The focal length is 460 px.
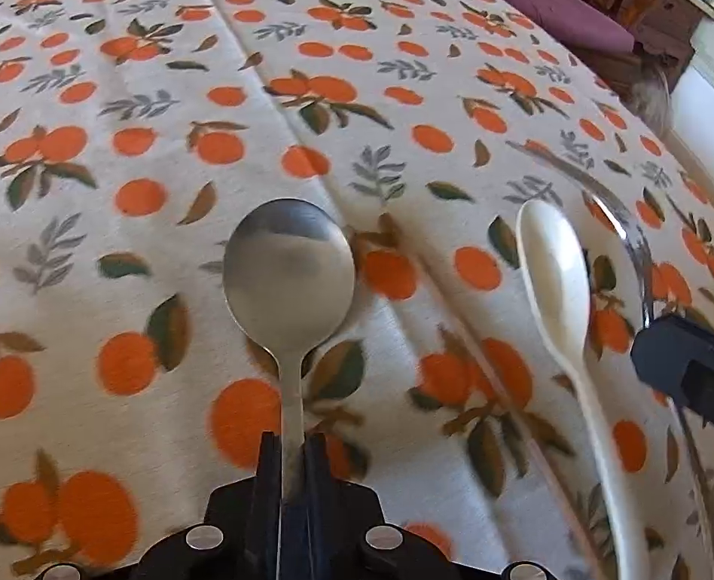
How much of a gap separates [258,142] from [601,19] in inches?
40.44

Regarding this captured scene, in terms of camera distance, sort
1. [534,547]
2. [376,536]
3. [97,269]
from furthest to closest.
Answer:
[97,269] > [534,547] > [376,536]

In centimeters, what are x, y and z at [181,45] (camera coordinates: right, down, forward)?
(-9.8, -14.8, 23.3)

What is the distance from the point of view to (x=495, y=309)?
0.555 feet

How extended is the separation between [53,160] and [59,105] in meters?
0.047

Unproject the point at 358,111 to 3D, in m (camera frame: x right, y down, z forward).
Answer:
(0.003, -0.089, 0.219)

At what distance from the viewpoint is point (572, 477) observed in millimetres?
139

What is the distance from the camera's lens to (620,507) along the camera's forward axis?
0.135 meters

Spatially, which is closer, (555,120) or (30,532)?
(30,532)

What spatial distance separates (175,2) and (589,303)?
0.321m

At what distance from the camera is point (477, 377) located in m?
0.152

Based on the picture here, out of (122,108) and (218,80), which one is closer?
(122,108)

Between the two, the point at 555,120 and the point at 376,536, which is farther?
the point at 555,120

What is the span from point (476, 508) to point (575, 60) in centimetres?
38.2

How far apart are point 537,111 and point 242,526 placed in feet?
0.921

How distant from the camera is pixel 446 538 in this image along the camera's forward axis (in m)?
0.121

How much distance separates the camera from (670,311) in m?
0.196

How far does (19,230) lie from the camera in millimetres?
146

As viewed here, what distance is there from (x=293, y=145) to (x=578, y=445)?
0.166 metres

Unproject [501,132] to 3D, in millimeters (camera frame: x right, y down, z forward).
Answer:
(82, -87, 238)

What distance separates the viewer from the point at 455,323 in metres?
0.162

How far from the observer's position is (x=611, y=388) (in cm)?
16.2

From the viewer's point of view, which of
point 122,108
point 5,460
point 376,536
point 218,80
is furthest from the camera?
point 218,80
